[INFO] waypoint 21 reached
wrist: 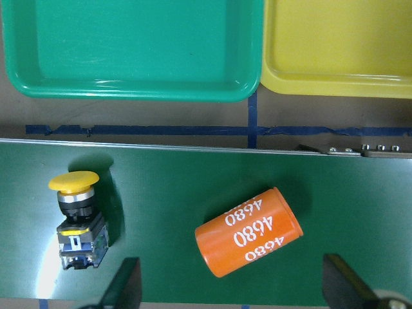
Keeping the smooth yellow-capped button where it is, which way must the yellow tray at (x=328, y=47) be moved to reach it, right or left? Left
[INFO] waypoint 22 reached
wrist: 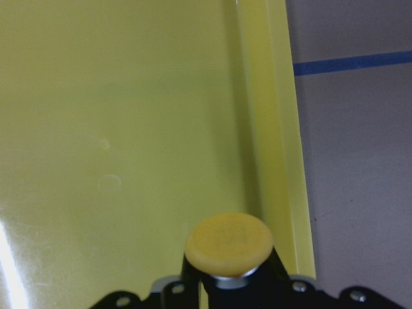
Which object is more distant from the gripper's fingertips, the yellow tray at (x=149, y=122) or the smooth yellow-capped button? The yellow tray
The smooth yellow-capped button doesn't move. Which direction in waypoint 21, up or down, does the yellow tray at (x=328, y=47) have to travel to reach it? Down
